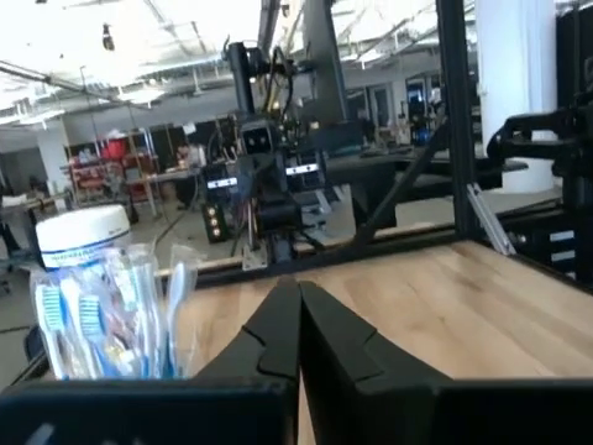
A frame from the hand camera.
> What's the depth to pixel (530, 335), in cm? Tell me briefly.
The distance from the camera to pixel (530, 335) is 47.8 cm.
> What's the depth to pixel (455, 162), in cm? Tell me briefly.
The distance from the camera to pixel (455, 162) is 78.4 cm.
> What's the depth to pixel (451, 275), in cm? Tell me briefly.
The distance from the camera to pixel (451, 275) is 67.3 cm.
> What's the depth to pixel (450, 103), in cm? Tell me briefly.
The distance from the camera to pixel (450, 103) is 74.4 cm.
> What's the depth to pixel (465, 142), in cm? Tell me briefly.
The distance from the camera to pixel (465, 142) is 76.7 cm.
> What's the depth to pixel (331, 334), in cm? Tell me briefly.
The distance from the camera to pixel (331, 334) is 7.5 cm.
